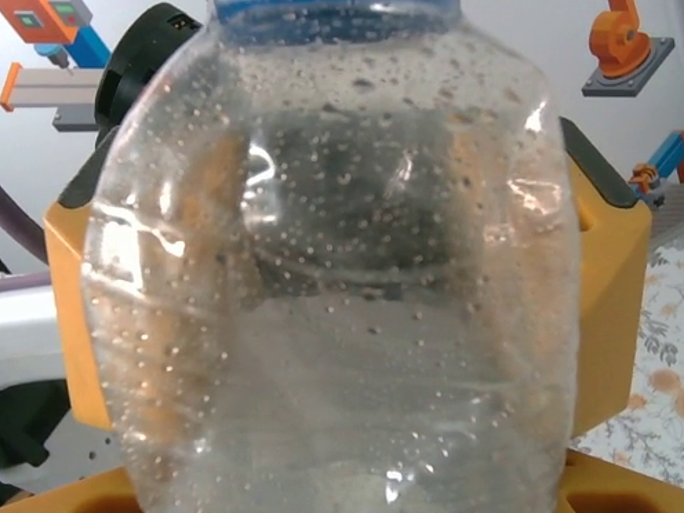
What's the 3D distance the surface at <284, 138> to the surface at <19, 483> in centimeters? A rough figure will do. 44 centimetres
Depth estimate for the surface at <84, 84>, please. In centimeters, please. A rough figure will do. 61 centimetres
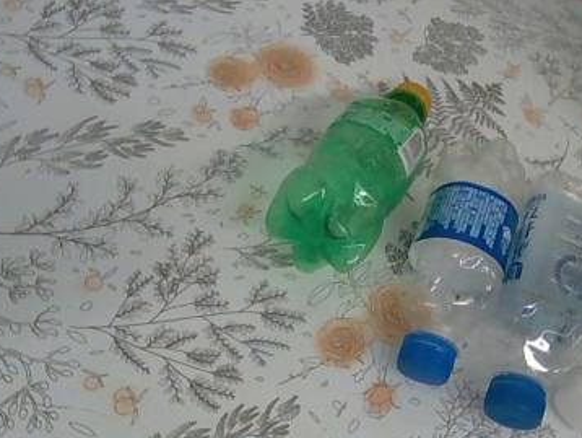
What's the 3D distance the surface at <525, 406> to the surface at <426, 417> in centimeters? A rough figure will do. 6 centimetres
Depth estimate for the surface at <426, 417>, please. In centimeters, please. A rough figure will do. 35 centimetres
